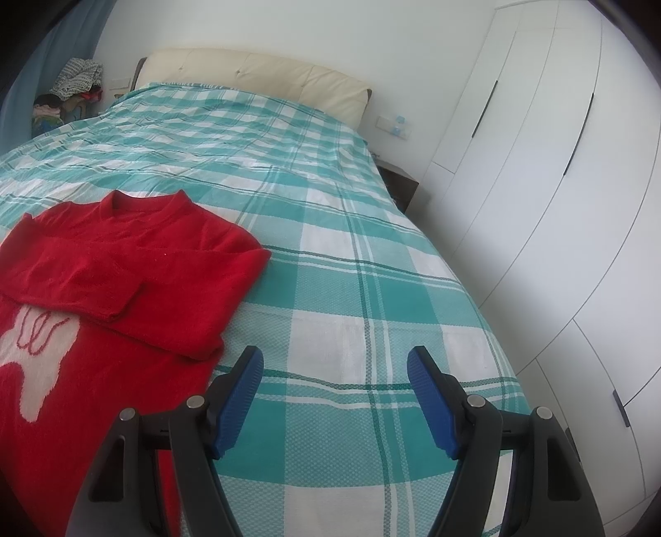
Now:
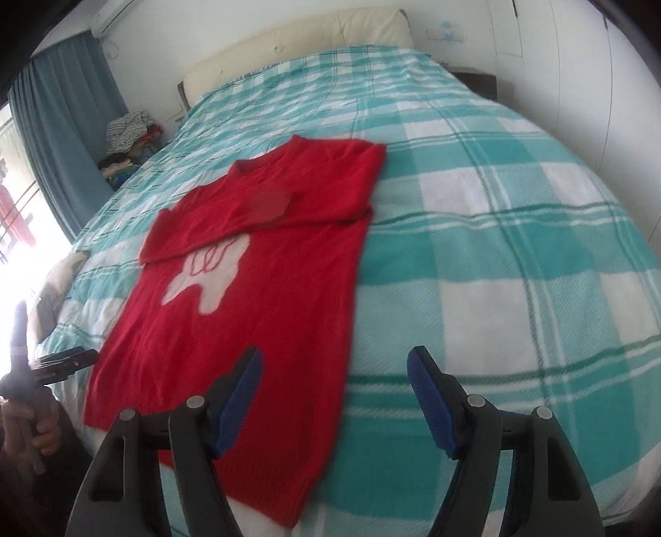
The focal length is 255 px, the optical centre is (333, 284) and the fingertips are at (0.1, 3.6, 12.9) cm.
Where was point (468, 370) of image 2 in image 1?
out of view
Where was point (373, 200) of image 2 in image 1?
[229, 332]
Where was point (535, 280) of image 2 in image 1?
[398, 483]
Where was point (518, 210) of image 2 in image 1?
[400, 386]
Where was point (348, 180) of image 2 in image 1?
[209, 291]
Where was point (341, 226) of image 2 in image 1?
[183, 362]
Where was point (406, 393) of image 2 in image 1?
out of view
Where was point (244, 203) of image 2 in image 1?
[91, 266]
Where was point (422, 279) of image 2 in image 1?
[264, 479]
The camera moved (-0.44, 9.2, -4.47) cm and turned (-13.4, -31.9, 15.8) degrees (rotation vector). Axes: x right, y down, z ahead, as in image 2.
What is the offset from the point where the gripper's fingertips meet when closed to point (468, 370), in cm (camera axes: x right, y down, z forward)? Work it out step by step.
Same point in image 1: out of view, so can't triangulate
Estimated depth ~ 14.1 cm
Right of the camera ~ 8.7 cm
Down from the camera ~ 5.6 cm
Offset = (right, down, depth) - fingertips = (8.7, 5.6, 14.1) - (0.1, 3.6, 12.9) = (8.6, 2.0, 1.2) cm
Between the fingers? no
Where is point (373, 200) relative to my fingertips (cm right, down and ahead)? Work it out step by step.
Same point in image 1: (229, 332)
Lens distortion: too large to triangulate
Estimated depth ~ 27.5 cm
Right of the camera ~ 4.5 cm
Down from the camera ~ -9.5 cm
Offset = (right, down, depth) - fingertips = (4.5, -9.5, 27.5) - (0.1, 3.6, 12.9) = (4.4, -13.1, 14.6) cm
Between the fingers? no
